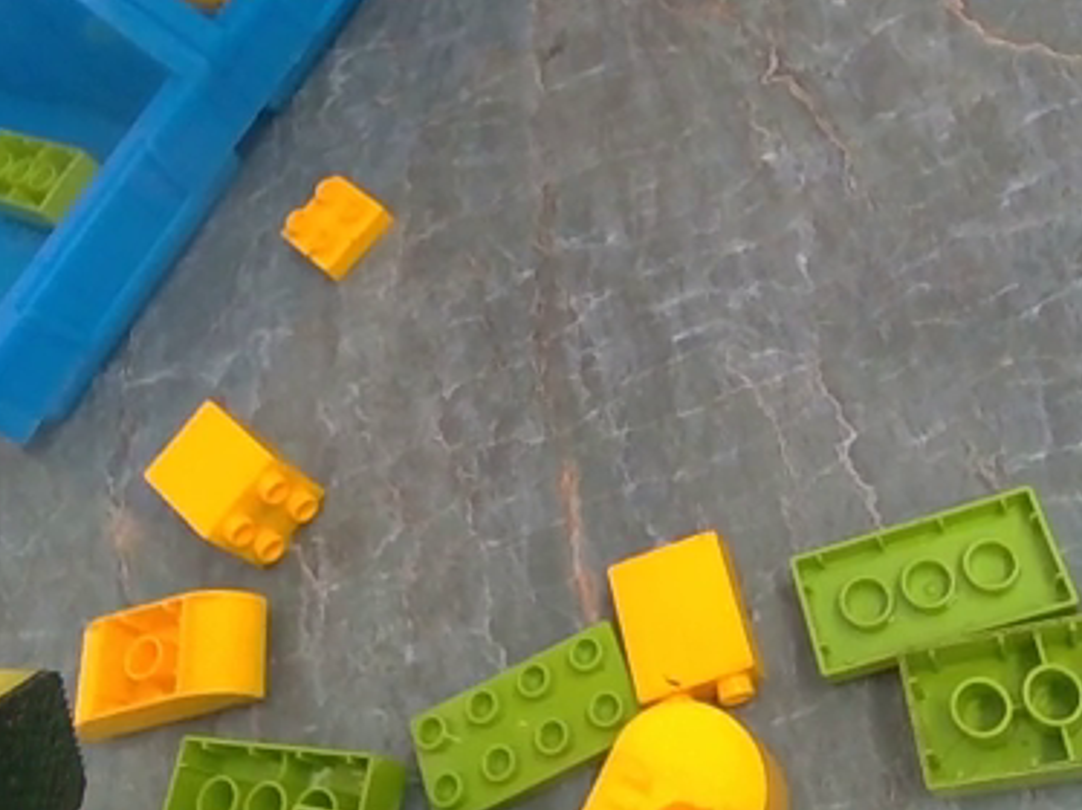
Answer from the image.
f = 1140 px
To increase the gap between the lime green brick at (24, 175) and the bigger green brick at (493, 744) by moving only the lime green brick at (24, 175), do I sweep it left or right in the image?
left

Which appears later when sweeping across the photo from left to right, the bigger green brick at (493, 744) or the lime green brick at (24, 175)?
the bigger green brick

